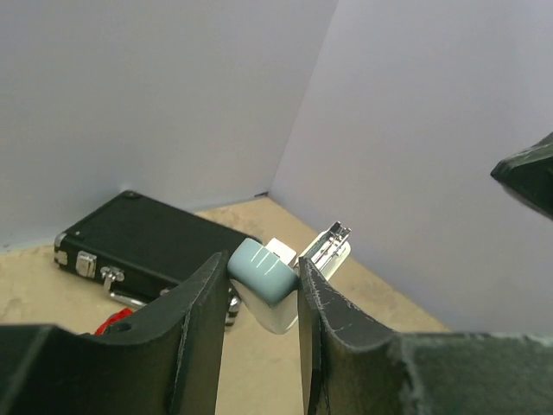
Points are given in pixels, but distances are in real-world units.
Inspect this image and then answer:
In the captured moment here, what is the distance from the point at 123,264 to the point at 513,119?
756 mm

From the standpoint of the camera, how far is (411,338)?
3.4 centimetres

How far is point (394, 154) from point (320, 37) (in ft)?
1.171

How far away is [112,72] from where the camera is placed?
0.533 m

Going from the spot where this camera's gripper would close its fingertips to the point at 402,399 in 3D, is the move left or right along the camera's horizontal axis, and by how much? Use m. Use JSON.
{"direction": "right", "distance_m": 0.021}

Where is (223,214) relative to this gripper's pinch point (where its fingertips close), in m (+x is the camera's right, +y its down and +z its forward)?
(-0.137, -0.013, 0.690)

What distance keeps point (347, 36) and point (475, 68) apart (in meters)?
0.314

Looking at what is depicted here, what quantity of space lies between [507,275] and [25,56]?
0.923m

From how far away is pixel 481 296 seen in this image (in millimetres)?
739

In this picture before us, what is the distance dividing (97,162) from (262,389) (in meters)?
0.467

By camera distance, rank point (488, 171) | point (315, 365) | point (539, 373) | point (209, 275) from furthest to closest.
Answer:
point (488, 171), point (209, 275), point (315, 365), point (539, 373)

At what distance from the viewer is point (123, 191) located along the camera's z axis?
0.665 metres

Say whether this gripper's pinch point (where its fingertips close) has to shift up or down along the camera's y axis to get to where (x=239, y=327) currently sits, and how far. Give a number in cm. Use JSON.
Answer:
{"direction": "down", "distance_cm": 16.7}

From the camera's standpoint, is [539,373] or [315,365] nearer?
[539,373]

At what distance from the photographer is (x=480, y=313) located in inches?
29.33

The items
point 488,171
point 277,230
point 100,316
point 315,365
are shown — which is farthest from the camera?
point 277,230

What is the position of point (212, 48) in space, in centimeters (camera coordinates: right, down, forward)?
(-13.5, -31.0, 64.4)

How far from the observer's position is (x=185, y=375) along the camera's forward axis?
76 mm

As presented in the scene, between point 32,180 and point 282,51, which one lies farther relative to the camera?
point 282,51

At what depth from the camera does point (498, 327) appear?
0.728 meters

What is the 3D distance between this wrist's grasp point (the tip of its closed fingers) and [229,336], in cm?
42.4

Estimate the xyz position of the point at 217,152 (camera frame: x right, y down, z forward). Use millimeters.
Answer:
(-155, -138, 805)

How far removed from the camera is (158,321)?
7.8 cm

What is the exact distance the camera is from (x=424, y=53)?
2.417ft

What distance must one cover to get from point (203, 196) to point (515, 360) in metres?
0.847

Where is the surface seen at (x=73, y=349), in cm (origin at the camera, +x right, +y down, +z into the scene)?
(-2.5, 1.7, 4.0)
